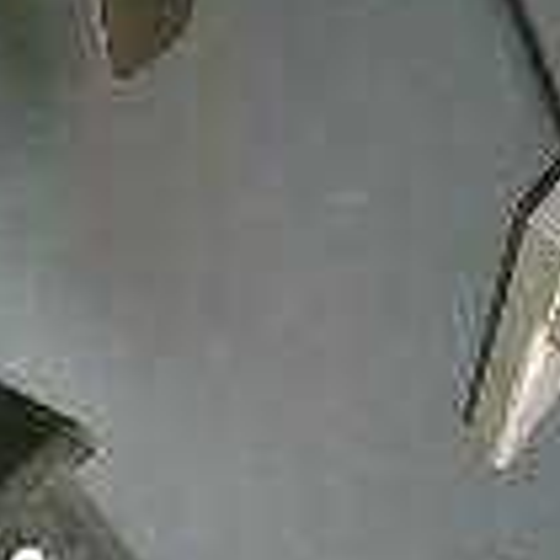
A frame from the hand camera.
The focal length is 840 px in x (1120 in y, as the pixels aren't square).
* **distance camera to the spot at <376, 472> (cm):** 29.1
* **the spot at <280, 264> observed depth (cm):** 27.1
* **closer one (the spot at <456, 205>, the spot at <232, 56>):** spot at <232, 56>
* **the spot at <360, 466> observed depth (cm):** 28.7
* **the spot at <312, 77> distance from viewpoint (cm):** 27.7
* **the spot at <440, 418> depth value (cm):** 30.6
